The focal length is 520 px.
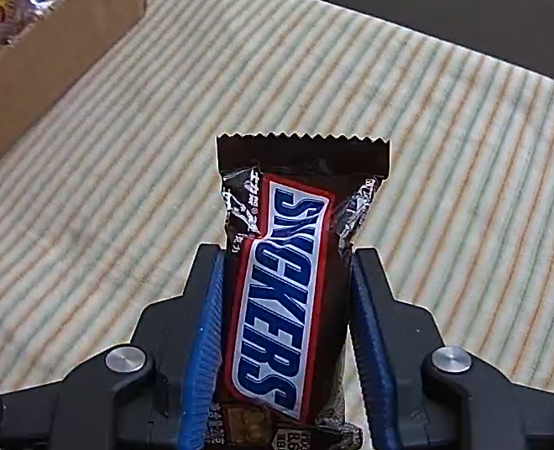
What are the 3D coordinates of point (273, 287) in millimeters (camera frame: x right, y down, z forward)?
(-1, 13, 110)

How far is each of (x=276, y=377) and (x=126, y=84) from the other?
0.773 feet

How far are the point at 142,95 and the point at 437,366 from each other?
25.1cm

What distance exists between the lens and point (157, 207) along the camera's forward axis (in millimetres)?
255

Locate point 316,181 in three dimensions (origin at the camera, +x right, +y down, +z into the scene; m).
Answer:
(0.009, -0.010, 0.120)

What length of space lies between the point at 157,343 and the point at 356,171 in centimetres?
6.1

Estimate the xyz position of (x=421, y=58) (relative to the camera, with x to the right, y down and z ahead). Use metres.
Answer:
(0.085, -0.096, 0.283)

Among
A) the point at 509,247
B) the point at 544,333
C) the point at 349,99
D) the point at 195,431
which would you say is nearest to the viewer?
the point at 195,431

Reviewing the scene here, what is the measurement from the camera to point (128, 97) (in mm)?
288

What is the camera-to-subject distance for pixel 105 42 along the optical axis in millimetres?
298

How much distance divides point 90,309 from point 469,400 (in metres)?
0.198

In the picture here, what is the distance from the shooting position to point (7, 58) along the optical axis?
0.230 m

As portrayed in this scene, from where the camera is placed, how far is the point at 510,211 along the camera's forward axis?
239mm

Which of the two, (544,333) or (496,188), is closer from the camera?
(544,333)

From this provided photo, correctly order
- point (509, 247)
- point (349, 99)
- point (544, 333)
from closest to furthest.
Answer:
point (544, 333), point (509, 247), point (349, 99)

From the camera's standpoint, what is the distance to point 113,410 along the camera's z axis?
0.240 feet

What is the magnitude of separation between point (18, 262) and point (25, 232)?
0.058 feet

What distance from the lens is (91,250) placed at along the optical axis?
247mm

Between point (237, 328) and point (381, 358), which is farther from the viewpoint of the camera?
point (237, 328)

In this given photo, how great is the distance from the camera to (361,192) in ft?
0.391

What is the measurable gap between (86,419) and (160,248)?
0.586 ft

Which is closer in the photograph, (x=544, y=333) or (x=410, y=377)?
(x=410, y=377)

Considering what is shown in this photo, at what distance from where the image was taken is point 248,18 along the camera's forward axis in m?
0.306
